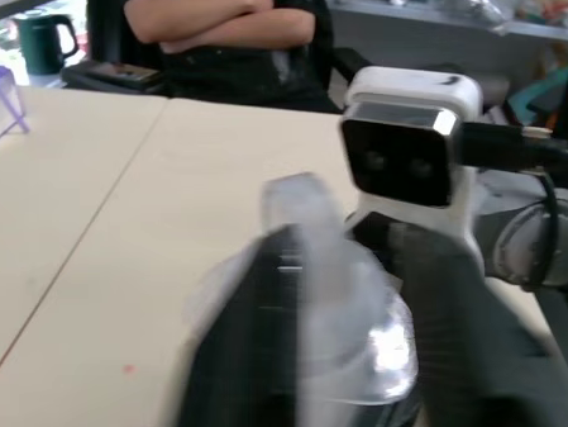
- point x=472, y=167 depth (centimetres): 19
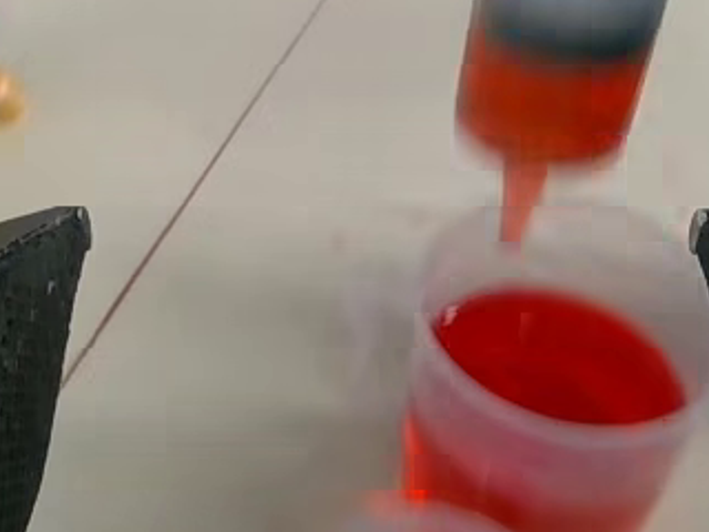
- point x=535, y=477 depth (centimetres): 25
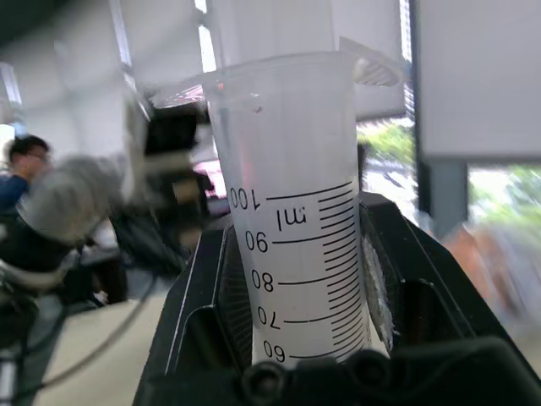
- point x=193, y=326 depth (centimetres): 6
